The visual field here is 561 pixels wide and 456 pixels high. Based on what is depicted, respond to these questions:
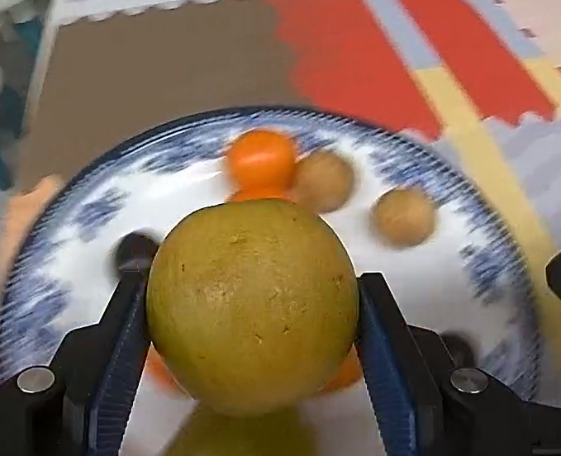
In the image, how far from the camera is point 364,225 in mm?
223

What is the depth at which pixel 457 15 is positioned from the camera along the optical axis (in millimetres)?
337

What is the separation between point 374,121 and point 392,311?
0.599 feet

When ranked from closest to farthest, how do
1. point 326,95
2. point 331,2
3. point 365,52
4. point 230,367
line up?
point 230,367
point 326,95
point 365,52
point 331,2

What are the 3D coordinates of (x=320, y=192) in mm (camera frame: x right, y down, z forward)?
(17, -15, 214)

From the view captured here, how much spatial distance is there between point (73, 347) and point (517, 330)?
163 mm

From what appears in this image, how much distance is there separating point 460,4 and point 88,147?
0.951 ft

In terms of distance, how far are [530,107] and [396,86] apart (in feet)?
0.28

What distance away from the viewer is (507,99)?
281 millimetres

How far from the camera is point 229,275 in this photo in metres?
0.10

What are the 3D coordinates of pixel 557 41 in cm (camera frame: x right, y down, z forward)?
(21.0, -13.1, 32.2)

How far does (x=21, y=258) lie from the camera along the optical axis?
19.7cm

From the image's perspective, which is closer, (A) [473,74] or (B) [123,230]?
(B) [123,230]

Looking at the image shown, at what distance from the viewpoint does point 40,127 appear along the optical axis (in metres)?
0.27

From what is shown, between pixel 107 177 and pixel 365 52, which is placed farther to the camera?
pixel 365 52

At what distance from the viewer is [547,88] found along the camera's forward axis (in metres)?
0.29

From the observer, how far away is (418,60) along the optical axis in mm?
304

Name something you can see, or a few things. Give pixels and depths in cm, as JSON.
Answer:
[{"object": "blue-and-white plate", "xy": [493, 263], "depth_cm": 20.3}, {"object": "large yellow-green fruit", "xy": [251, 306], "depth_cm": 9.7}]
